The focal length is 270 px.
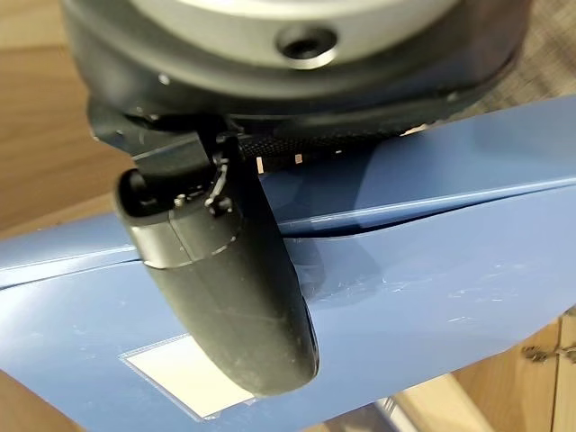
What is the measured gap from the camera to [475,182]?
8.6 cm

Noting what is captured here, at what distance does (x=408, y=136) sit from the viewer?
9.7 centimetres

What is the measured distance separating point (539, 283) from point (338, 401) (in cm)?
12.8

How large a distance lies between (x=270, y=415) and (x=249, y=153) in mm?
164

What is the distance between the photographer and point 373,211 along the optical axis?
0.08 meters

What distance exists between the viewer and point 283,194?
8.8cm

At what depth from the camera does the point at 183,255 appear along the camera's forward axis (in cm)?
5.7

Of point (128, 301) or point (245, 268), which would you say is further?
point (128, 301)

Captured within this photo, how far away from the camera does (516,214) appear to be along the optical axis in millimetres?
93

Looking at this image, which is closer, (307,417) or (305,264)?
(305,264)

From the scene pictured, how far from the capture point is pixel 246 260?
61 mm

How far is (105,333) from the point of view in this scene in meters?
0.10

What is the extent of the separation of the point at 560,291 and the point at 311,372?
134 mm

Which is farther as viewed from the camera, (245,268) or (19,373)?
(19,373)

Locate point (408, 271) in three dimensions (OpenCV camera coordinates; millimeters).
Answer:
(46, 18, 104)

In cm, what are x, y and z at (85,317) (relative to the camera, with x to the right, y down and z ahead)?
(-6.8, 3.2, 9.4)

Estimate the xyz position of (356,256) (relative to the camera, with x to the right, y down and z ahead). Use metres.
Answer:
(0.024, 0.011, 0.094)

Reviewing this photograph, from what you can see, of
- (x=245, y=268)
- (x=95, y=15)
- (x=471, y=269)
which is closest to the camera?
(x=95, y=15)

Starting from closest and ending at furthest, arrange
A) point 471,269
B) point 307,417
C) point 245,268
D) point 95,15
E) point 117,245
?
point 95,15 < point 245,268 < point 117,245 < point 471,269 < point 307,417

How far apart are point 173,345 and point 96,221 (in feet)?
0.18

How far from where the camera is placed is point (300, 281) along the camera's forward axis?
96 millimetres

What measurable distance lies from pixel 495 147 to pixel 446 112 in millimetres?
49

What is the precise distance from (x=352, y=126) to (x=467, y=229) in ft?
0.20
